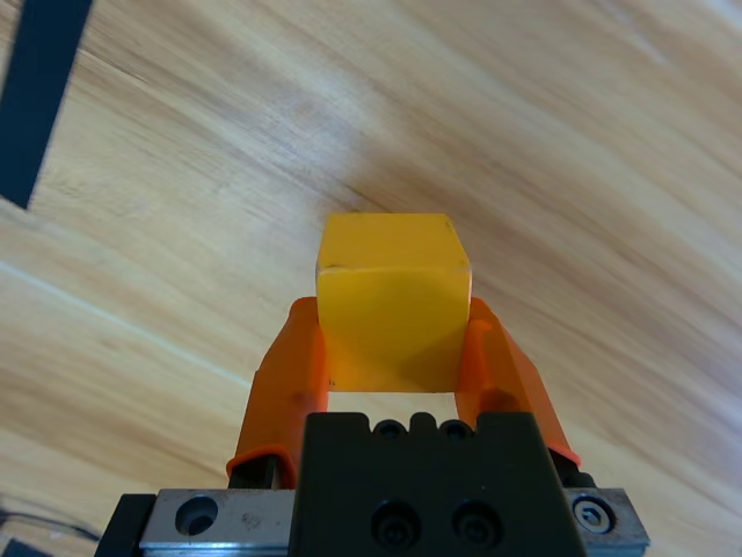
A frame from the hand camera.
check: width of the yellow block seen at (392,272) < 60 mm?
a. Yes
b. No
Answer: a
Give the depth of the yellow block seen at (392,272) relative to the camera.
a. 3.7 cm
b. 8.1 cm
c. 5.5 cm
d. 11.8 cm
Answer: d
